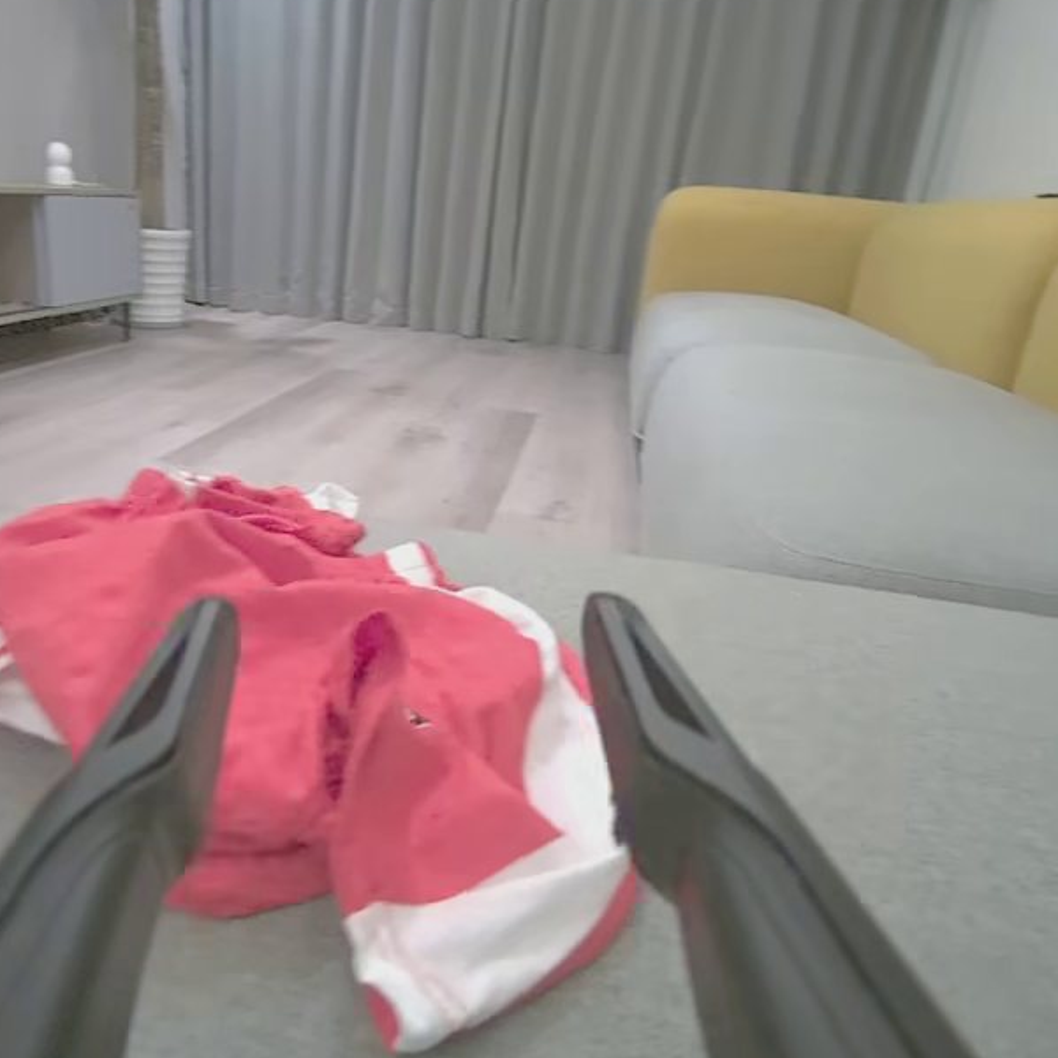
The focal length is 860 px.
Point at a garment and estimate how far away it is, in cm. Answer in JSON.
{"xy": [414, 793], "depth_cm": 24.8}
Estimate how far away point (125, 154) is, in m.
3.343
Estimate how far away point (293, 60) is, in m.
3.571
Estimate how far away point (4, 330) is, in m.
2.981
